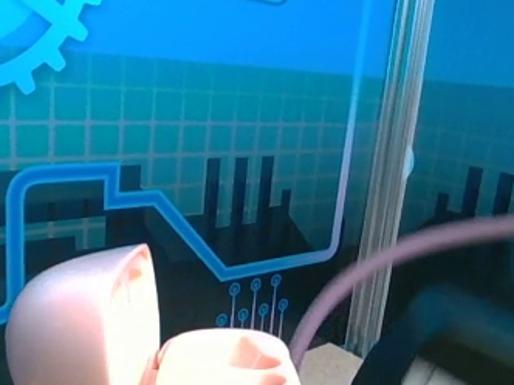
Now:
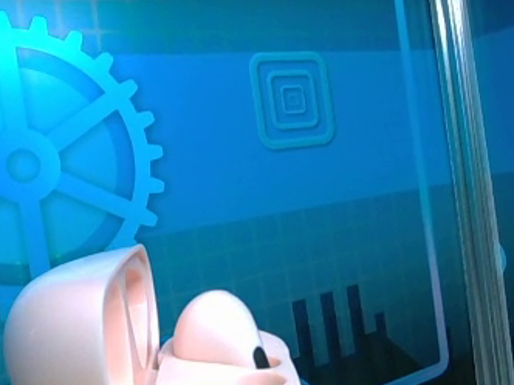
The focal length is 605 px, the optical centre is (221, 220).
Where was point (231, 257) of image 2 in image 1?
[157, 96]
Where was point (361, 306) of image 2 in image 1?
[272, 179]
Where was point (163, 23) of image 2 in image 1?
out of view
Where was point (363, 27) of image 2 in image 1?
out of view
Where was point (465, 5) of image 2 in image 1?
out of view
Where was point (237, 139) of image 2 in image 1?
out of view
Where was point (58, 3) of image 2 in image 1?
out of view
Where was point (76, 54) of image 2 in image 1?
out of view
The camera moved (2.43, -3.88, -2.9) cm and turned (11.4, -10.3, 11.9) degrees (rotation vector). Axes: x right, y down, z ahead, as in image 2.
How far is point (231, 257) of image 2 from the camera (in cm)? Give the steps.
Match in image 1: (157, 96)
Lens distortion: small
Corrected for the turn = (157, 96) rotated by (-11.4, 10.3, -11.9) degrees = (255, 222)
Shift in y = 222 - 257 = -35 px
Pixels from centre = 222 - 220 = 2 px
Depth = (focal length * move down - pixels from centre * move ahead) / shift = (605 * (-3.88) - 2 * (-2.9)) / (-35) = (-2347.4 - (-5.8)) / (-35) = -2341.6 / (-35) = 66.9 cm
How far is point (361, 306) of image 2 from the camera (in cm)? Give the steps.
Match in image 1: (272, 179)
Lens distortion: small
Corrected for the turn = (272, 179) rotated by (-11.4, 10.3, -11.9) degrees = (387, 278)
Shift in y = 278 - 306 = -28 px
Pixels from centre = 278 - 220 = 58 px
Depth = (focal length * move down - pixels from centre * move ahead) / shift = (605 * (-3.88) - 58 * (-2.9)) / (-28) = (-2347.4 - (-168.2)) / (-28) = -2179.2 / (-28) = 77.8 cm
